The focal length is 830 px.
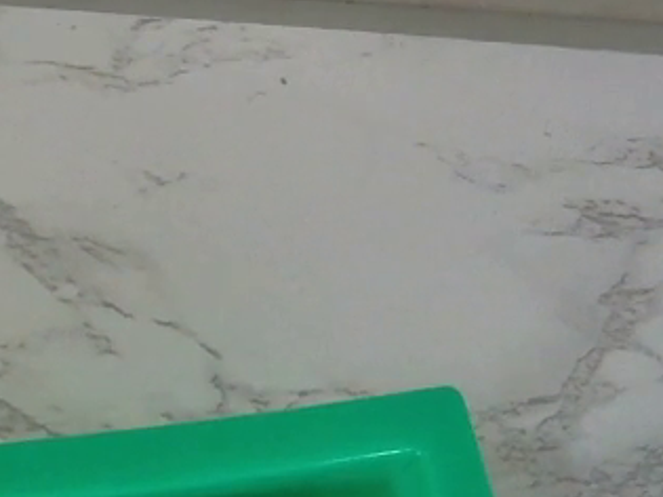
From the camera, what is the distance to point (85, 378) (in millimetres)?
209

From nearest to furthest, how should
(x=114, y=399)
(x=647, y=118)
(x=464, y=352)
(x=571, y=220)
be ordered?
(x=114, y=399)
(x=464, y=352)
(x=571, y=220)
(x=647, y=118)

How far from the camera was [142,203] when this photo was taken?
0.236m

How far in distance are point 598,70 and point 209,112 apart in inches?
5.24

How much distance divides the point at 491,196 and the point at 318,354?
0.249 ft

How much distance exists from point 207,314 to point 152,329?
15 millimetres

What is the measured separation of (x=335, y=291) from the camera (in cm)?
23.4

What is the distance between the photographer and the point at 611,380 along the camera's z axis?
0.776 feet

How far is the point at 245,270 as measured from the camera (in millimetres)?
232

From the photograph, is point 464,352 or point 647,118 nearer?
point 464,352

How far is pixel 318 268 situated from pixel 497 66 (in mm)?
100

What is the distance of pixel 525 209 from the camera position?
258 mm

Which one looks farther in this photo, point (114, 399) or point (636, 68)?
point (636, 68)

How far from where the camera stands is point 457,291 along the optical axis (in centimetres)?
24.1

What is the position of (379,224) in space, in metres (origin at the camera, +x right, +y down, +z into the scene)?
(0.014, -0.007, 0.247)

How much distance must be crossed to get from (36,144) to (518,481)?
0.164 metres

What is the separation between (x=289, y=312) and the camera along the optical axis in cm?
22.8

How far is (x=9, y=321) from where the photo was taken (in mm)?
213

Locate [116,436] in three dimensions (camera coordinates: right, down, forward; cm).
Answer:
(-3.4, 2.9, 12.7)

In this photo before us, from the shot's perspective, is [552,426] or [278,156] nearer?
[552,426]

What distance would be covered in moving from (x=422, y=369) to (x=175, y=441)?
0.363 feet

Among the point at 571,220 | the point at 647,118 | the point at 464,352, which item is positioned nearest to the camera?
the point at 464,352

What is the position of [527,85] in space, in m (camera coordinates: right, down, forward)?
(0.064, -0.054, 0.282)
